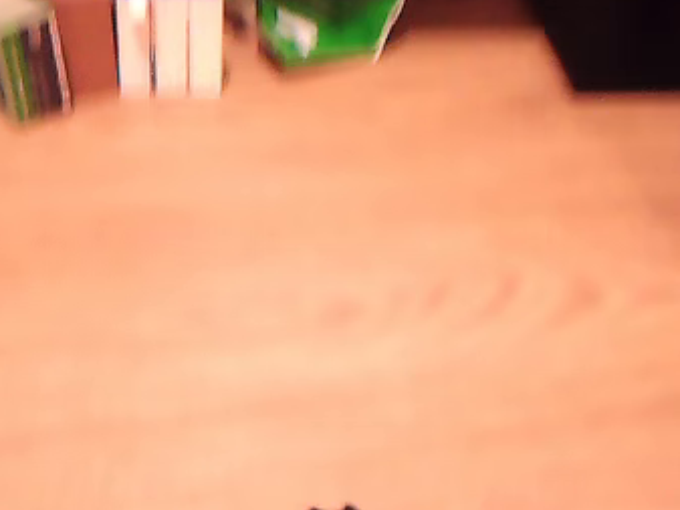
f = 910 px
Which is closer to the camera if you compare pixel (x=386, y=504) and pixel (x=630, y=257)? pixel (x=386, y=504)
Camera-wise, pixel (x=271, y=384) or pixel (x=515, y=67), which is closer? pixel (x=271, y=384)
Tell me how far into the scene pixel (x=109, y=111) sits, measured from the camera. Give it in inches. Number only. 18.4
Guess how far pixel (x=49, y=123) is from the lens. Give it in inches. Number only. 18.0
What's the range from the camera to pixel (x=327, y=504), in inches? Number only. 10.4
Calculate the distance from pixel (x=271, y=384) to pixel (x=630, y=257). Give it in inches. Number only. 6.3
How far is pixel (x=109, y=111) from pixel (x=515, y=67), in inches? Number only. 8.6
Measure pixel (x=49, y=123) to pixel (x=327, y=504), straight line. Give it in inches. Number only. 10.8
